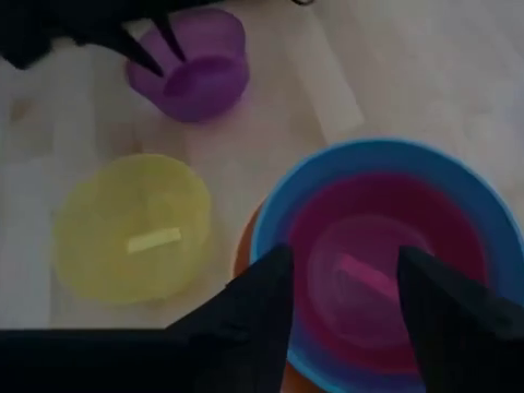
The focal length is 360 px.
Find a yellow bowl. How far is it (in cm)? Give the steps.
Location: (132, 225)
Edge pixels: (132, 156), (132, 301)
Size in the image = 301 − 156 = 145 px
Physical size ≈ 11.8 cm
Depth = focal length × physical size ÷ size in the image = 360 × 11.8 ÷ 145 = 29.3 cm
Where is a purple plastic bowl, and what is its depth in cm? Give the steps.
Location: (200, 87)
Edge pixels: (127, 72), (245, 60)
Size in the image = √((245 − 127)² + (72 − 60)²) = 119 px
Physical size ≈ 12.0 cm
Depth = focal length × physical size ÷ size in the image = 360 × 12.0 ÷ 119 = 36.3 cm
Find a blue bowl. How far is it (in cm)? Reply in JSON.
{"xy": [404, 157], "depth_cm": 23.2}
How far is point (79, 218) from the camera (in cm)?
29.4
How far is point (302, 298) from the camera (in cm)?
22.8
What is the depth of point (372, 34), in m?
0.413
